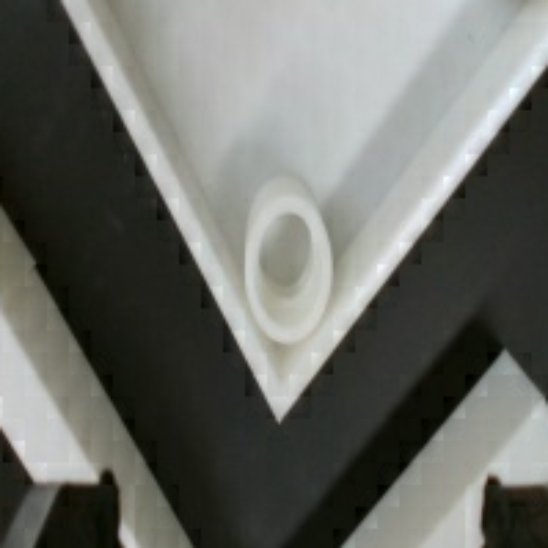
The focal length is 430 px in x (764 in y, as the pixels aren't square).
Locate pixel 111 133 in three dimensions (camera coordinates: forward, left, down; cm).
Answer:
(18.0, 6.7, -3.3)

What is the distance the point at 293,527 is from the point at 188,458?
0.054 metres

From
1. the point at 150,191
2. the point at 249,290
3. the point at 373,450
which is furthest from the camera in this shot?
the point at 373,450

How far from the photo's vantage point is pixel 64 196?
18.4cm

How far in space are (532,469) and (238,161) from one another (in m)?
0.143

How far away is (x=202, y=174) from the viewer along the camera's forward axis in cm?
18.1

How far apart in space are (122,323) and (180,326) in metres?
0.026

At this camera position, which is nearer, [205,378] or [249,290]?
[249,290]

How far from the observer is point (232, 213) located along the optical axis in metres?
0.185

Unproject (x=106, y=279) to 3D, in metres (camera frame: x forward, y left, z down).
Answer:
(0.190, 0.073, 0.001)

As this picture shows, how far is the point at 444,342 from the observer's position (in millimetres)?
200

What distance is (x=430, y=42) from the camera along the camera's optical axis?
17.5cm

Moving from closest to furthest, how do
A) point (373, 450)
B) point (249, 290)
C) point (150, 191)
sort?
point (249, 290) < point (150, 191) < point (373, 450)

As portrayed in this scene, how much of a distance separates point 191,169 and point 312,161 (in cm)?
5.0

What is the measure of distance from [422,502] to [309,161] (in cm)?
10.0

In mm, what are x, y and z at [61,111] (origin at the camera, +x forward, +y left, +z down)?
(178, 86, -37)

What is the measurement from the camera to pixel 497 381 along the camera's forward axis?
19.7 cm

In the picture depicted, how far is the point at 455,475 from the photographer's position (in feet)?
0.628

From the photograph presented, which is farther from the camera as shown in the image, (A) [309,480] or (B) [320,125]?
(A) [309,480]

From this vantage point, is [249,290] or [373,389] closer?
[249,290]

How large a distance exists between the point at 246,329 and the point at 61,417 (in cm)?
7.7

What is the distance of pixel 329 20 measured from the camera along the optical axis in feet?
0.567

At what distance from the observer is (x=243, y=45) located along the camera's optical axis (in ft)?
0.568
